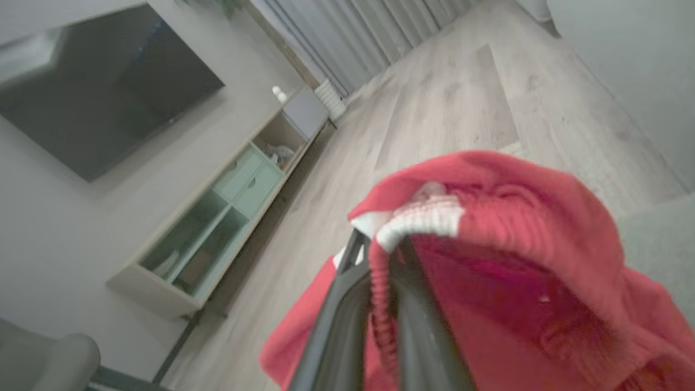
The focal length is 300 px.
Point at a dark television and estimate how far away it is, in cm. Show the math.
Pixel: (98, 84)
Edge pixels: (59, 29), (141, 143)
Size in the image = sqrt((141 - 59)**2 + (143 - 29)**2) = 140 px
Real size ~ 73.8 cm
Distance from the camera = focal length * real size / size in the image = 300 * 73.8 / 140 = 158.1 cm
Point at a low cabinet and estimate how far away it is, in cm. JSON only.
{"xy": [226, 213], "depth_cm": 171.6}
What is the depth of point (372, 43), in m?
3.291
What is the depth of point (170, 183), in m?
1.810
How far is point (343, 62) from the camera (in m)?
3.481
